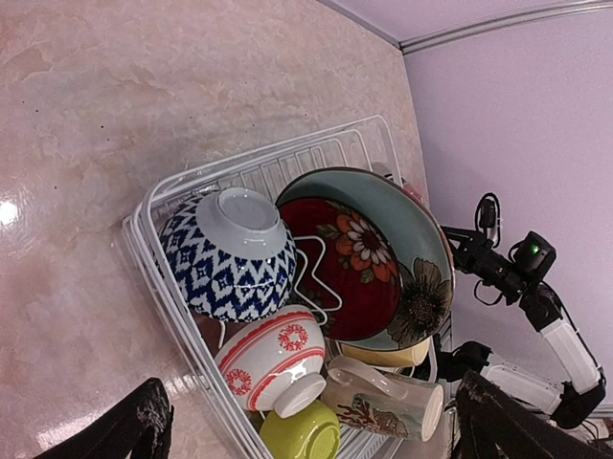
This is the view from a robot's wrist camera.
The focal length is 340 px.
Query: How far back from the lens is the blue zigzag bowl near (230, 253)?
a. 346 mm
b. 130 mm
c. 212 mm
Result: c
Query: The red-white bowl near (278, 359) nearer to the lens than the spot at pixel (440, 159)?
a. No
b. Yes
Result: b
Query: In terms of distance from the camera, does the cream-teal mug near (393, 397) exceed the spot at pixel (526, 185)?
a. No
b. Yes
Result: a
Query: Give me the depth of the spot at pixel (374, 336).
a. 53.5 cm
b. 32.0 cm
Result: b
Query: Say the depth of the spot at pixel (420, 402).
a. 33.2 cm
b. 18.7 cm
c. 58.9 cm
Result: a
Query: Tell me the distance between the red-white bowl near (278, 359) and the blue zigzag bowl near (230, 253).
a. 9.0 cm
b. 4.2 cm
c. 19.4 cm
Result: a
